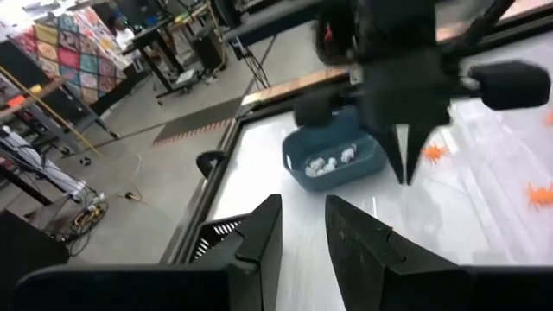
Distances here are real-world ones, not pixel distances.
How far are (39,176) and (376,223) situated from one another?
368.0 centimetres

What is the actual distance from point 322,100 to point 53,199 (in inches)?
146.69

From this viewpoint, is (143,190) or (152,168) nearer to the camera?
(143,190)

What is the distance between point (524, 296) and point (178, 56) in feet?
18.234

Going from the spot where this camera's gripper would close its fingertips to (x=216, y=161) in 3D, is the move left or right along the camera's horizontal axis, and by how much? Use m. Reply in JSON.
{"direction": "left", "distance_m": 0.144}

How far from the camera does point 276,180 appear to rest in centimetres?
49.2

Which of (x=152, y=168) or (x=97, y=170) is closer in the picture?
(x=152, y=168)

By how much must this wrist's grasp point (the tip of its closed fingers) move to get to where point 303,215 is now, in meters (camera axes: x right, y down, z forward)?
(0.026, 0.064, 0.297)

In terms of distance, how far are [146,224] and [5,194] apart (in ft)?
10.078

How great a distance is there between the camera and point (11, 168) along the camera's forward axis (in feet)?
9.228

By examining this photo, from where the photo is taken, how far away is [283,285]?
33.8 cm

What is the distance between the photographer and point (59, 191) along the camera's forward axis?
306.2 centimetres

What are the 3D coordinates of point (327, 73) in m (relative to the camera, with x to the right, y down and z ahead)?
(0.122, -0.210, 0.699)

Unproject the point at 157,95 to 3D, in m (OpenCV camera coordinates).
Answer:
(-2.010, -1.038, 4.619)

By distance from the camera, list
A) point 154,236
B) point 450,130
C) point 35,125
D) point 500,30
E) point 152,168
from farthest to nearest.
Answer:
point 35,125 > point 152,168 > point 154,236 > point 500,30 > point 450,130

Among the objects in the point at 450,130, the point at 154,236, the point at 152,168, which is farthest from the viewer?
the point at 152,168

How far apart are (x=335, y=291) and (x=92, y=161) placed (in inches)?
167.04

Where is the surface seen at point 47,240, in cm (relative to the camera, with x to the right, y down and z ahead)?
(-179.6, 63.9, 214.3)

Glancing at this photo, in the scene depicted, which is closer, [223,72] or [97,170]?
[97,170]

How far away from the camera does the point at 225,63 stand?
4358 millimetres

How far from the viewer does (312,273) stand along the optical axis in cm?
33.4

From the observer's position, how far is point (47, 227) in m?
2.684

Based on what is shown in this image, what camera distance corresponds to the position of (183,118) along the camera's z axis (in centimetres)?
346.2

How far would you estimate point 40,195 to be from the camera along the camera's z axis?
2865 mm

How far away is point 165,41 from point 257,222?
468.1 centimetres

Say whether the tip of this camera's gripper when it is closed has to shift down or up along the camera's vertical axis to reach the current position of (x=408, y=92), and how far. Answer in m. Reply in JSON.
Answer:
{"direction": "up", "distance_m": 0.058}

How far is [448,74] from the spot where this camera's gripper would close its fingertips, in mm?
123
